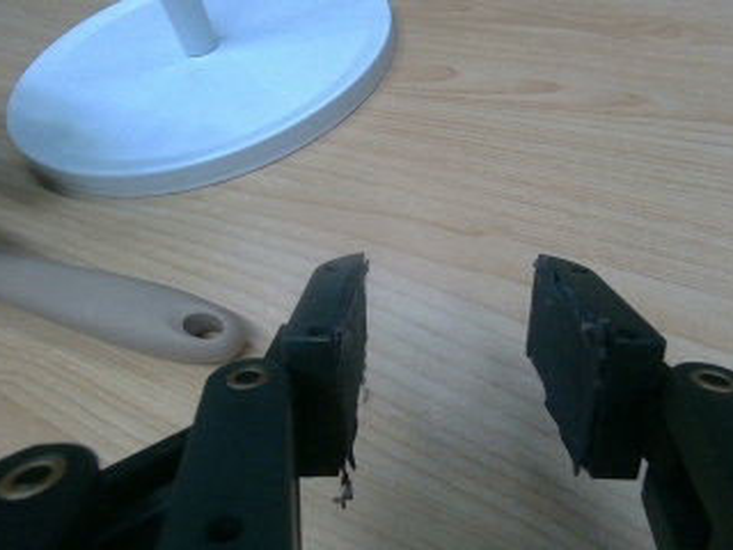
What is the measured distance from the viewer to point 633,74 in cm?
21.6

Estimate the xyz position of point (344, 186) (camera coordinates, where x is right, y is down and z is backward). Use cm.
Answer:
(-0.9, -3.6, -20.6)

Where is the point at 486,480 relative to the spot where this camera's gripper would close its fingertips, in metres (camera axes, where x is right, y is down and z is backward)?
(0.015, 0.047, -0.017)

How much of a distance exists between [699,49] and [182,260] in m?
0.25

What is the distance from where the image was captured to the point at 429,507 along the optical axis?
0.417ft

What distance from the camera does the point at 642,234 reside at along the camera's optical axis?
0.538 ft

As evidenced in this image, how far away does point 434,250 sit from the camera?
17.7cm

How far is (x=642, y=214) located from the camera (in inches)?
6.66

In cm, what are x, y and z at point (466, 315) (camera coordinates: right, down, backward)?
(3.2, 1.3, -15.9)

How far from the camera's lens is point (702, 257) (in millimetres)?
154

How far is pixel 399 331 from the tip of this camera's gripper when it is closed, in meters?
0.05

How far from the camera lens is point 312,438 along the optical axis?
0.08 meters

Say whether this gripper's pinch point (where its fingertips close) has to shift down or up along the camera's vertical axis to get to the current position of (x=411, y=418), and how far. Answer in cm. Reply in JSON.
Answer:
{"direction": "down", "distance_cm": 3.5}

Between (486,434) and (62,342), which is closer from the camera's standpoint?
(486,434)

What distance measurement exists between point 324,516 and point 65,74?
0.28 meters

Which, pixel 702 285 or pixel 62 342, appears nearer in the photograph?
pixel 702 285

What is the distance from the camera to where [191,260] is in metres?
0.20

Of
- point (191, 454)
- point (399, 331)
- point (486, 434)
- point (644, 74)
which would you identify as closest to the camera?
point (191, 454)

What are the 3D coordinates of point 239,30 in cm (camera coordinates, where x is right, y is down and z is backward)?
(-7.1, -13.8, -28.5)

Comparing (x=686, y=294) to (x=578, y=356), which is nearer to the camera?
(x=578, y=356)

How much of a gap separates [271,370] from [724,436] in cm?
5.9

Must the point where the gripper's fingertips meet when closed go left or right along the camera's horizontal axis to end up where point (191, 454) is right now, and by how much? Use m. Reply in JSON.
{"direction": "left", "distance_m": 0.036}

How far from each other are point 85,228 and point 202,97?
0.08 meters

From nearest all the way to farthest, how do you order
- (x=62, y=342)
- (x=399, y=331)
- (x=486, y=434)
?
1. (x=486, y=434)
2. (x=399, y=331)
3. (x=62, y=342)

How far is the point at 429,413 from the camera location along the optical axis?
14.2 cm

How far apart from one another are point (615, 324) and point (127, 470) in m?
0.07

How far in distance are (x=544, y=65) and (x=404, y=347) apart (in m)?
0.16
